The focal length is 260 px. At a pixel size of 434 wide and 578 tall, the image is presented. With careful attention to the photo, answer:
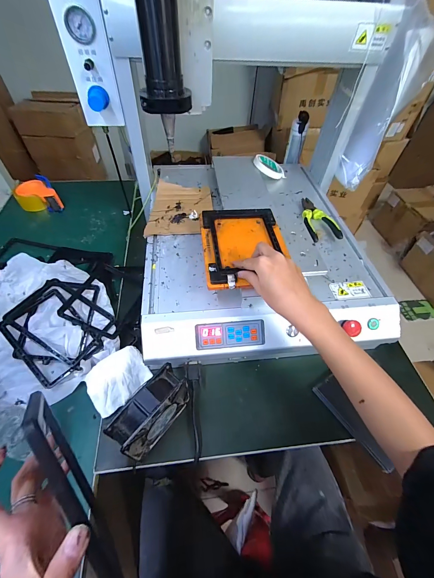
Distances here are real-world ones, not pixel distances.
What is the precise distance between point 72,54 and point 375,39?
54.7 cm

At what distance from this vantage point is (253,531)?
0.579 meters

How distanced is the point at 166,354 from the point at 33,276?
33.4 centimetres

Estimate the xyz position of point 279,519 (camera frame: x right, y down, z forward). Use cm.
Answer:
(12.3, 45.6, 50.6)

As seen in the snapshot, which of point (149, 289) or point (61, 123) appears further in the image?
point (61, 123)

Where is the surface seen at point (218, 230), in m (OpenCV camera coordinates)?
(0.003, -0.115, 0.500)

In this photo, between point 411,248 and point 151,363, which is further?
point 411,248

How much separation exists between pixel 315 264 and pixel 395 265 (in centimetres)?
171.0

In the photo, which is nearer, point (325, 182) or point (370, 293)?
point (370, 293)

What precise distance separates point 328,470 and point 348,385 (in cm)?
40.2

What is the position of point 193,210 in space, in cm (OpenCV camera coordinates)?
(-5.5, -18.2, 59.4)

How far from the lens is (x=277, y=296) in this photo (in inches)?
13.07

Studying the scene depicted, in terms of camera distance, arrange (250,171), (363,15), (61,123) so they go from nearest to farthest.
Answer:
(363,15) → (250,171) → (61,123)

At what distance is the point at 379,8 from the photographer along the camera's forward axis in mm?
441

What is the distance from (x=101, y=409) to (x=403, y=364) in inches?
22.95

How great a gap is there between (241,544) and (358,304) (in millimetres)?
536

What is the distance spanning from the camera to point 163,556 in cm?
44.8

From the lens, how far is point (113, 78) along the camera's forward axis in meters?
0.480

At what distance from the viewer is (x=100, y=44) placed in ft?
1.448

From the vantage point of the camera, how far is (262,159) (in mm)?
738

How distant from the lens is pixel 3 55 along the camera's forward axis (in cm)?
155.2

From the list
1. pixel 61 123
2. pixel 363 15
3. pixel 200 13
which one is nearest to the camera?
pixel 200 13

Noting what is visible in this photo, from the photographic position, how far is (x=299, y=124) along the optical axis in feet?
2.428
